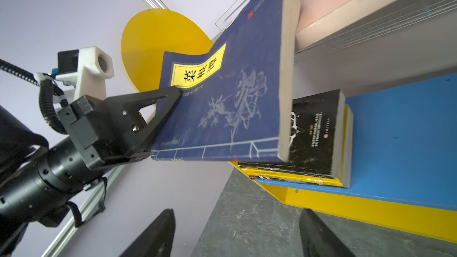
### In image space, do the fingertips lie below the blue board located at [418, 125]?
Yes.

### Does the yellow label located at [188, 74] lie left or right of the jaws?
The yellow label located at [188, 74]? left.

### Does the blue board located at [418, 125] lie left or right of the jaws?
The blue board located at [418, 125]? right.

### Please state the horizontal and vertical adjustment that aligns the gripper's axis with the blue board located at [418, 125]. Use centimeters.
In the gripper's own frame, pointing the fingers straight at the blue board located at [418, 125] calls for a shift of 28.1 cm right and 4.1 cm down.

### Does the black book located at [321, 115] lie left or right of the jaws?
The black book located at [321, 115]? right.

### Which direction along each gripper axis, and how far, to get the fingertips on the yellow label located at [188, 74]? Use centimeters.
Shift 6.0 cm left, 3.4 cm up and 16.5 cm forward.

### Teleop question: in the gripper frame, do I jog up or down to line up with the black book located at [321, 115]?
In the tool frame, pointing straight at the black book located at [321, 115] requires the gripper to move down.

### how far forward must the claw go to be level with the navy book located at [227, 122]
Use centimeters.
4.5 cm ahead.

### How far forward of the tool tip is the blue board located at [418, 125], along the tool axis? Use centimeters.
Close to 17.0 cm.

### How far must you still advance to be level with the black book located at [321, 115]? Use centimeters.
21.5 cm.

